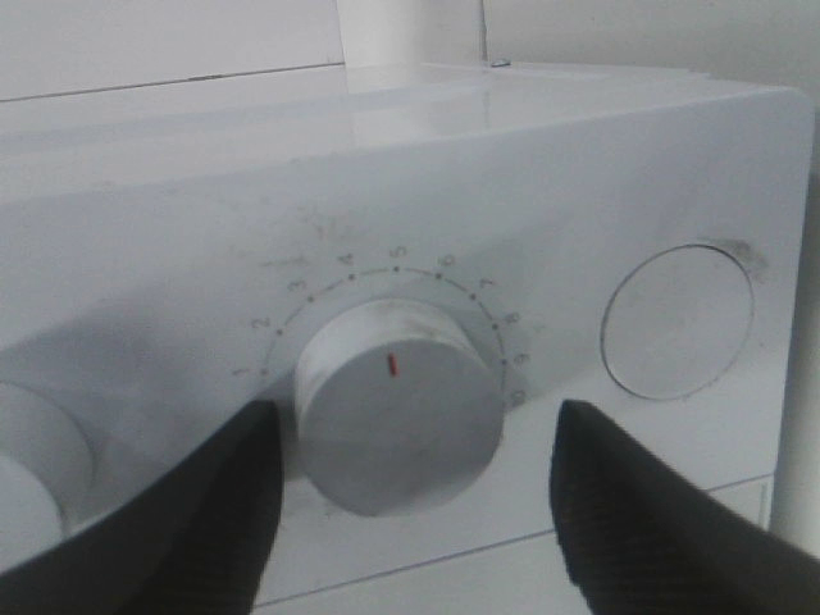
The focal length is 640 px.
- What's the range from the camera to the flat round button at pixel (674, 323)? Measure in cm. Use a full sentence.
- The flat round button at pixel (674, 323) has a depth from the camera of 13.6 centimeters.
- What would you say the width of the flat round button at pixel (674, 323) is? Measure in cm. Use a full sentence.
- From the image, the width of the flat round button at pixel (674, 323) is estimated at 3.6 centimeters.
